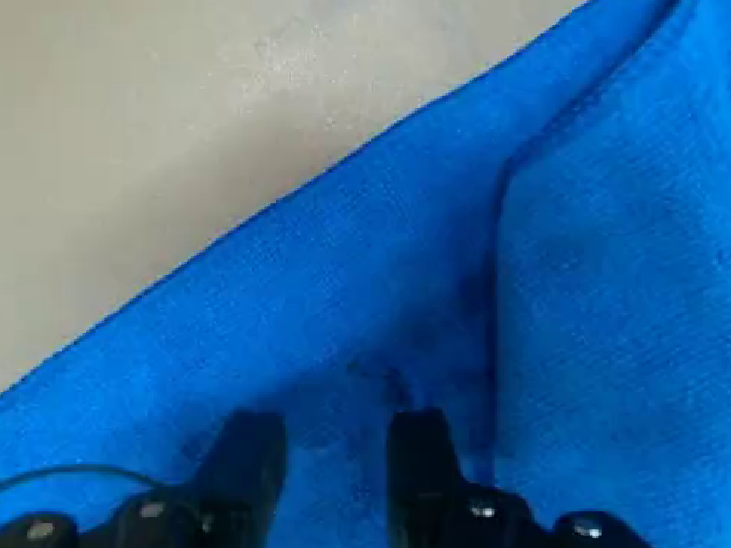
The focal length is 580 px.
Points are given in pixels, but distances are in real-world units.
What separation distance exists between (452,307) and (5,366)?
0.446 feet

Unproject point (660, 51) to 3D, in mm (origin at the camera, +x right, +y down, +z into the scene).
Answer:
(75, -57, 142)

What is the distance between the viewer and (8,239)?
167 mm

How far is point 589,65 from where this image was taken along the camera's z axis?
0.15m

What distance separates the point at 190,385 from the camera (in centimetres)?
17.3

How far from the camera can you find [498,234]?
16.0 centimetres

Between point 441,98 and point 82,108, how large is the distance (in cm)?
10.0

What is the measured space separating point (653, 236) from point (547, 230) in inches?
1.08

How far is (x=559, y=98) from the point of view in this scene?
0.15m

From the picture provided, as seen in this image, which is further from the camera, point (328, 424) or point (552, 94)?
point (328, 424)

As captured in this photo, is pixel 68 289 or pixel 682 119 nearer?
pixel 682 119

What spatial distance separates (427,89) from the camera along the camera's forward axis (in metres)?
0.16

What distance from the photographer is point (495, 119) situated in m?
0.16

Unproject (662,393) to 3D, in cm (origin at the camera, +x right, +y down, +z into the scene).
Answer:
(8.2, 3.3, 15.8)

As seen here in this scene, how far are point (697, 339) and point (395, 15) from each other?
0.398 ft

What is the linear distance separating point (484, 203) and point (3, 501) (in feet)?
0.56

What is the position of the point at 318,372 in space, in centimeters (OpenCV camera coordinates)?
(-1.4, 2.9, 17.2)

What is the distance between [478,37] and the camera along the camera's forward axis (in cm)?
15.5

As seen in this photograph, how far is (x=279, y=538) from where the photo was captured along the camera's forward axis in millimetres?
182

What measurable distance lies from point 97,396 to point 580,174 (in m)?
0.15
